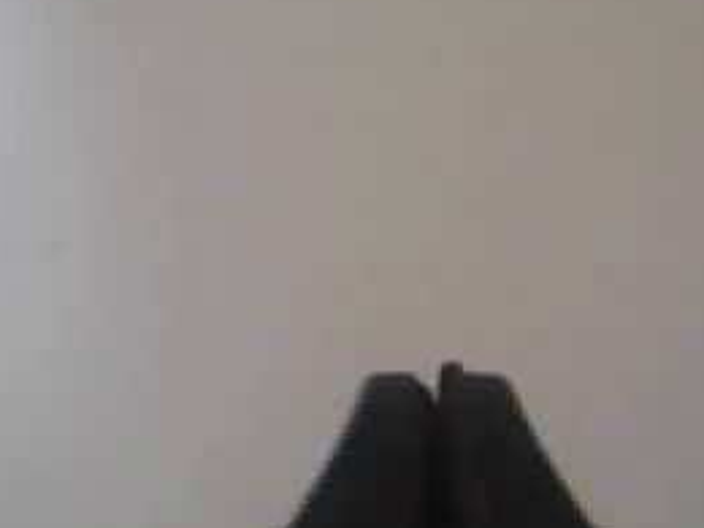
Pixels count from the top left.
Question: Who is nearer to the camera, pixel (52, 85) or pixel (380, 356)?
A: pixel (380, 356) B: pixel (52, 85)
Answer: A

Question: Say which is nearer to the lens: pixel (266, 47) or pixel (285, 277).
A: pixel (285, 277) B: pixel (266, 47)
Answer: A

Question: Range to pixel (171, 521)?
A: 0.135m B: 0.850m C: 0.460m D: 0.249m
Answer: D

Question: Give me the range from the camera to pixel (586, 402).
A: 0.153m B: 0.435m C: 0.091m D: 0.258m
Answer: D

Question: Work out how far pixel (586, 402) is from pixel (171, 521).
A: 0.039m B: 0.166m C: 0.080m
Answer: C

